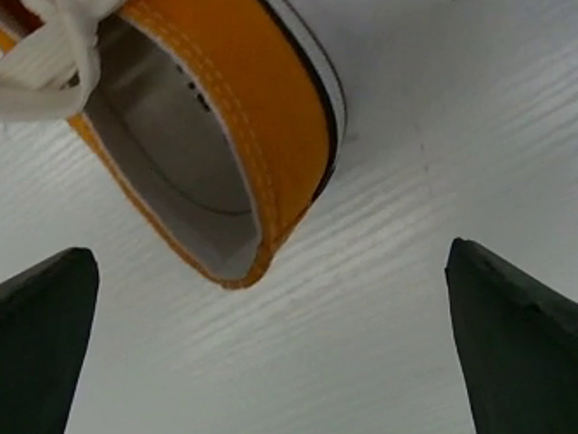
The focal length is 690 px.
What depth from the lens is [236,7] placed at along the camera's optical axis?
179 millimetres

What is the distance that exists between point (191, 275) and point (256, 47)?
0.105 meters

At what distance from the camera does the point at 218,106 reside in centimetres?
16.7

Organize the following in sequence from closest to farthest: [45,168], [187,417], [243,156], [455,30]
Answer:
[243,156] < [455,30] < [45,168] < [187,417]

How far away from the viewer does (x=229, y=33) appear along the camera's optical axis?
0.175 meters

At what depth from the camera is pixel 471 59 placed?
208 millimetres

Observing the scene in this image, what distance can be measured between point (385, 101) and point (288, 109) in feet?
0.158

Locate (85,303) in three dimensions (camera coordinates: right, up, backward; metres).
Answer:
(-0.042, -0.018, -0.144)

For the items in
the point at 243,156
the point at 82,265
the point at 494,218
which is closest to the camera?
the point at 82,265

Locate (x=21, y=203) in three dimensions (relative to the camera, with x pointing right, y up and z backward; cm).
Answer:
(-10.1, 0.5, -25.8)

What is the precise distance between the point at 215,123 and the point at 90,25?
60 millimetres

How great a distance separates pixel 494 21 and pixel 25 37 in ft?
0.435

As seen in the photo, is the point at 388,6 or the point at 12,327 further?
the point at 388,6

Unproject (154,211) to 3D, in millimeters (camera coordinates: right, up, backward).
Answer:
(-35, 2, -178)

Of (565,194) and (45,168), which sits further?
(45,168)

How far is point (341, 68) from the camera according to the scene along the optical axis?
0.710 ft

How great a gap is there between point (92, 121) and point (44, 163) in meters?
0.080

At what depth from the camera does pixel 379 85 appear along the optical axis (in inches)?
8.50

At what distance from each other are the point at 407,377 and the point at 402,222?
2.44 inches

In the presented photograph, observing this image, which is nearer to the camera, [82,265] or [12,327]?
[12,327]

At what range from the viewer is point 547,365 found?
93 millimetres

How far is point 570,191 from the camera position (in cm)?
21.7

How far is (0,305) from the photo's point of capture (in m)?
0.108
